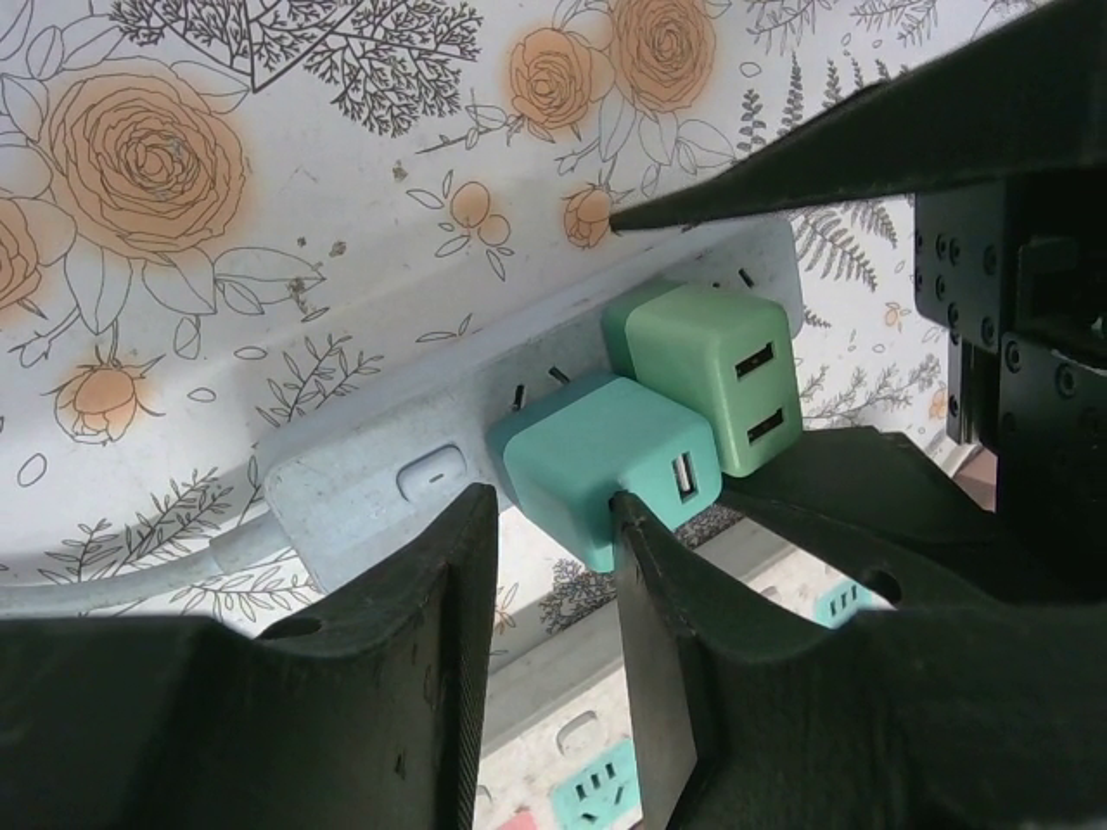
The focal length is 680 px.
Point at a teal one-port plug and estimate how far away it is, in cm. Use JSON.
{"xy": [606, 436], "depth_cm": 15.7}
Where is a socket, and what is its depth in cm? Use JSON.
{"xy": [332, 467], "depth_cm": 16.2}
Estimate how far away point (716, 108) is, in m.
0.221
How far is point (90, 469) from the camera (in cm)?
16.2
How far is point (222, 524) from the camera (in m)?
0.180
